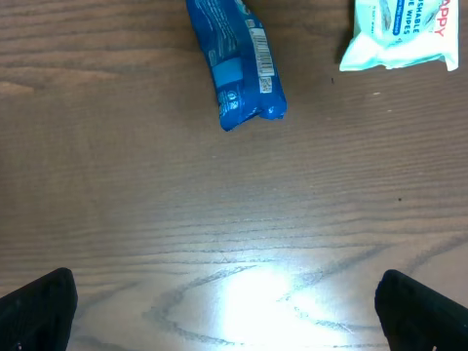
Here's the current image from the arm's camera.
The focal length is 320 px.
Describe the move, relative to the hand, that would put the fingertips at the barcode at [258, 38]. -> right: 26 millimetres / up: 61 millimetres / forward: 183 millimetres
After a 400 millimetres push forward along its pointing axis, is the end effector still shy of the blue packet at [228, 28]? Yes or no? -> no
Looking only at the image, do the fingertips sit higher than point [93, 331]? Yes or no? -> yes
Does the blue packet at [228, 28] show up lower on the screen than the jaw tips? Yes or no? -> no
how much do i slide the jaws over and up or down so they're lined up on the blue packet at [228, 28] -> right: 4 millimetres / up: 68 millimetres
